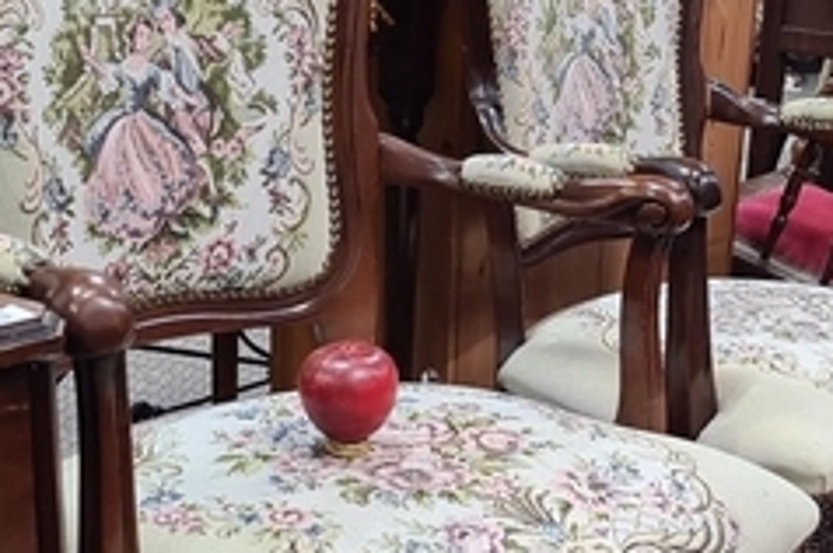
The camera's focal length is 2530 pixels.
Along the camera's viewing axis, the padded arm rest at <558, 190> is 82.5 inches out.
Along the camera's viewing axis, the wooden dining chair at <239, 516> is 70.9 inches out.
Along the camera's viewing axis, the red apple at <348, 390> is 73.3 inches out.
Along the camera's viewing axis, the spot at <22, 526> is 60.3 inches out.
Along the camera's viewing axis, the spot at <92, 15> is 77.5 inches out.
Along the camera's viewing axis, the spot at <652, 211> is 81.0 inches out.
